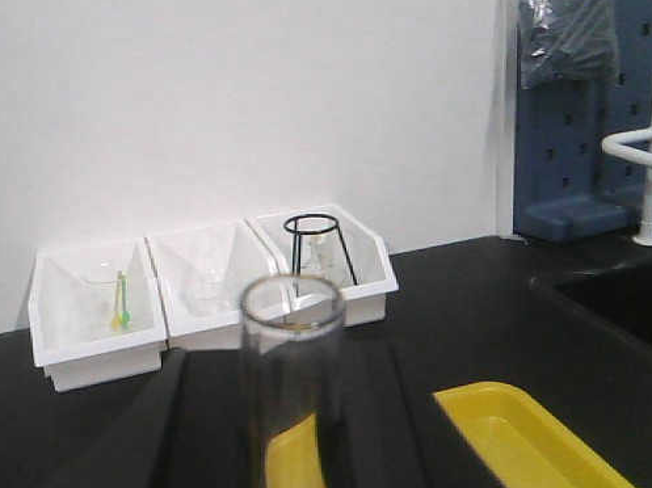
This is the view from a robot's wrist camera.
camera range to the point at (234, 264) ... 103 cm
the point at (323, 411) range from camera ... 9 cm
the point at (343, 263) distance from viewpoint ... 99 cm
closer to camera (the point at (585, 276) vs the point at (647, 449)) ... the point at (647, 449)
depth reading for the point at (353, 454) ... 8 cm
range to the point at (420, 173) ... 114 cm
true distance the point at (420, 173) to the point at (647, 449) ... 59 cm
